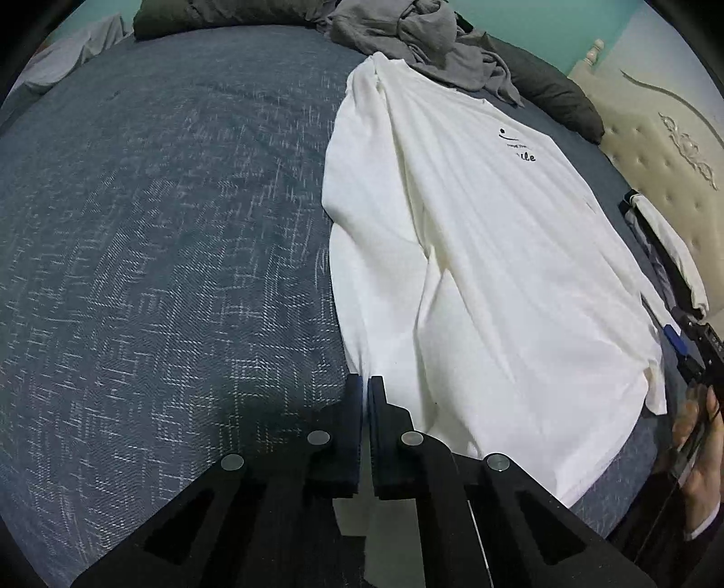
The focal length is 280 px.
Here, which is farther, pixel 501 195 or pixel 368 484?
pixel 501 195

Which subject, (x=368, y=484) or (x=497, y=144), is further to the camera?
(x=497, y=144)

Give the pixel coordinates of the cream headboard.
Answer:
(655, 149)

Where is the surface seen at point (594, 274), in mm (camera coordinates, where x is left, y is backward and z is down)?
(-277, -245, -40)

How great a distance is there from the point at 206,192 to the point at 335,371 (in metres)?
0.145

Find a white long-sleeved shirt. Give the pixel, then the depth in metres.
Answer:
(489, 253), 0.193 metres

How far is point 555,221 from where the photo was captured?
0.855ft

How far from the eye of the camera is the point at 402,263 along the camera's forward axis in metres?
0.161

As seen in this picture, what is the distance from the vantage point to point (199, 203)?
15.1cm

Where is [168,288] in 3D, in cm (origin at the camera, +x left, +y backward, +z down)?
(11.0, -12.9, -1.1)

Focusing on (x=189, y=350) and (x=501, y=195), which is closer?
(x=189, y=350)

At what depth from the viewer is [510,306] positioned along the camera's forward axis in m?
0.177

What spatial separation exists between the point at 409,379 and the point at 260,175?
16.5 centimetres

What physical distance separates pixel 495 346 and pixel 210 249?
7.14 inches

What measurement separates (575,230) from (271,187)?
353 millimetres

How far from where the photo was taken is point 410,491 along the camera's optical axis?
6.0cm

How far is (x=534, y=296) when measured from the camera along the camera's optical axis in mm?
193

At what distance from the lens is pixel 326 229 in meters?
0.172

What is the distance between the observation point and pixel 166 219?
0.464 ft

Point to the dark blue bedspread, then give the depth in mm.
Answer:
[158,235], 137 mm
